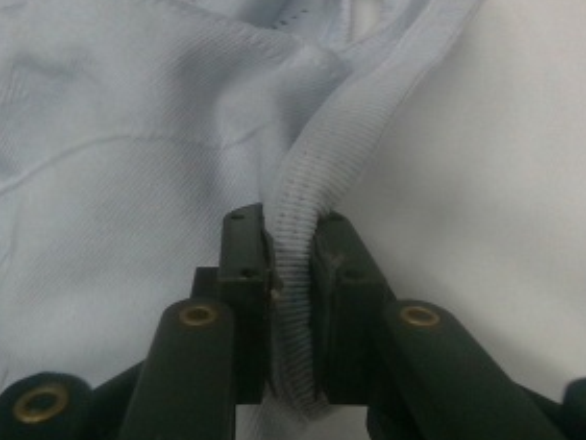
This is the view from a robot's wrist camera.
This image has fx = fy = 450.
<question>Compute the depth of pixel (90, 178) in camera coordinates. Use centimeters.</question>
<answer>around 14.1 cm</answer>
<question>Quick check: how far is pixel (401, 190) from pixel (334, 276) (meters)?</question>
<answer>around 0.089 m</answer>
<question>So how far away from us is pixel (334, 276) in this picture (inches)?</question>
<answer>around 3.2 in</answer>
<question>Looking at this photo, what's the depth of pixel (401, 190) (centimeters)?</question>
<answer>around 16.1 cm</answer>
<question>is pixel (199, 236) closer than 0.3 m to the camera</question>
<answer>yep</answer>
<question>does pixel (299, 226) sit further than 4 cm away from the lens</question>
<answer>yep</answer>
